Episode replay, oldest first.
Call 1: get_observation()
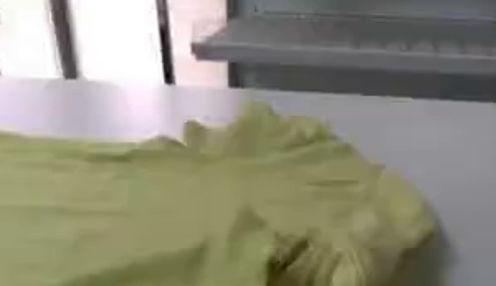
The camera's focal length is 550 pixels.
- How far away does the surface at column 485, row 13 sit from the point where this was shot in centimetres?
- 140.3 cm.
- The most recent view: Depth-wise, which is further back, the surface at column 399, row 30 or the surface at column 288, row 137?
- The surface at column 399, row 30.
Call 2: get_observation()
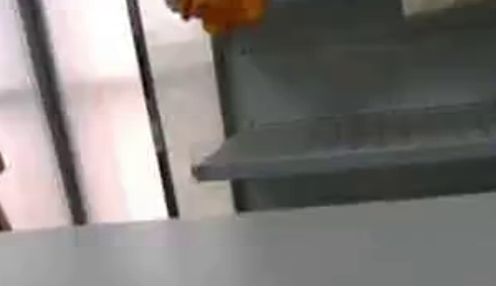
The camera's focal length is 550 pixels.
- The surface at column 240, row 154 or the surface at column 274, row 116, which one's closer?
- The surface at column 240, row 154.
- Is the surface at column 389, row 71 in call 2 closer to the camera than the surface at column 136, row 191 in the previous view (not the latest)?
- No.
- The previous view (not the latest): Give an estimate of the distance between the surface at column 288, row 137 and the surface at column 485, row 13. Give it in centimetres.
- 114.9 cm.
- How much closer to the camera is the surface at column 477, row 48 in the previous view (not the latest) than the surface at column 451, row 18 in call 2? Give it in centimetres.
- 20.1 cm.
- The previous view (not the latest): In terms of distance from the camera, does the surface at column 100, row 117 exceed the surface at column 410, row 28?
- No.
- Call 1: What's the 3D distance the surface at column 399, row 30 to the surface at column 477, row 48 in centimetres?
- 21.8 cm.
